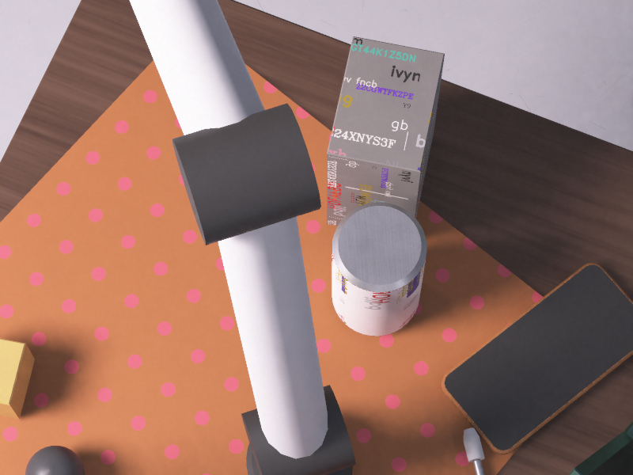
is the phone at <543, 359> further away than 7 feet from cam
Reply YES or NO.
NO
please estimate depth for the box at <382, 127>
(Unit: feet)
~4 feet
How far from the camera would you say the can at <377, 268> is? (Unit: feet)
~4 feet
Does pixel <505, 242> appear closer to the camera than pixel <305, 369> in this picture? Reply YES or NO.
NO
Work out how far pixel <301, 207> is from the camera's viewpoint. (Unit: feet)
~3 feet
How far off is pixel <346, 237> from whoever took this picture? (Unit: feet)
~4 feet
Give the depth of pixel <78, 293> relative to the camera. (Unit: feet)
~5 feet
